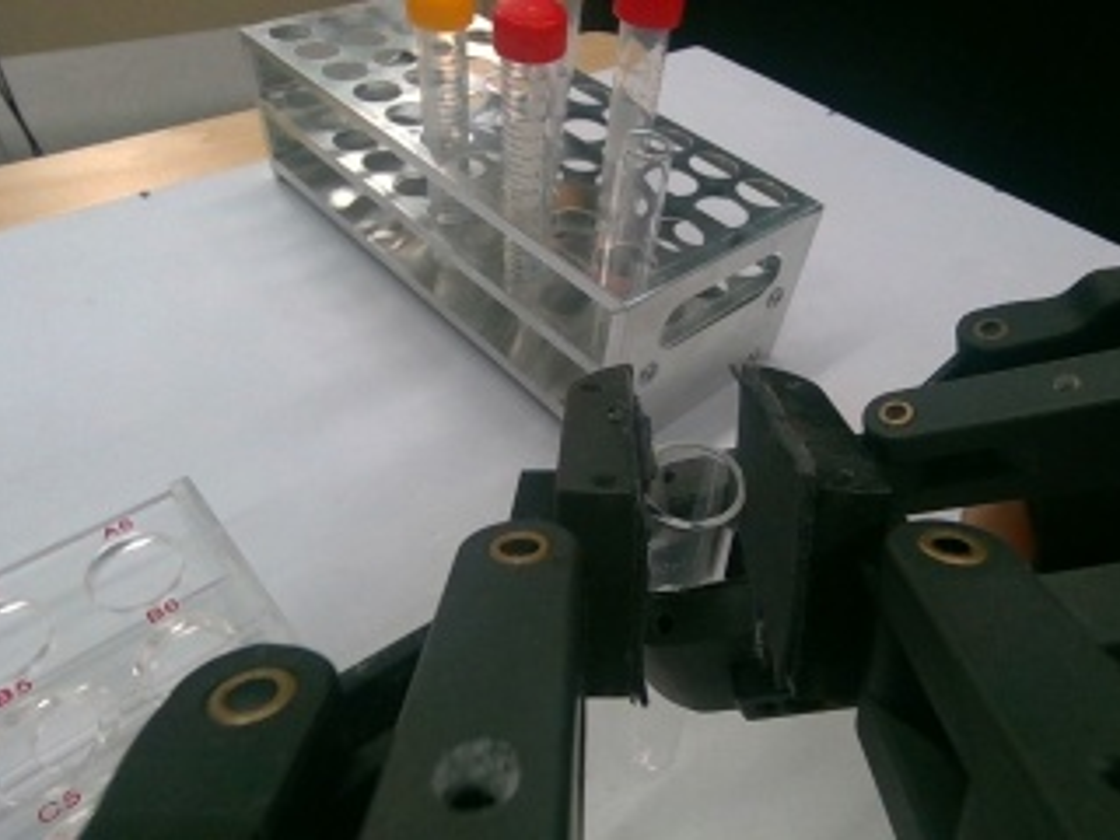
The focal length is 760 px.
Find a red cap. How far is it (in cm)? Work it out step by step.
Location: (523, 40)
Endpoints: (495, 31), (565, 31)
Apparent size = 565 - 495 = 70 px
Physical size ≈ 1.9 cm
Depth = focal length × physical size / apparent size = 760 × 1.9 / 70 = 20.6 cm
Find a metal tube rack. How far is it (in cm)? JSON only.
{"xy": [684, 323], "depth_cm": 25.4}
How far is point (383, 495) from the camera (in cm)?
25.2
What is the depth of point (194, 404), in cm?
27.1
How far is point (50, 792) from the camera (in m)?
0.119
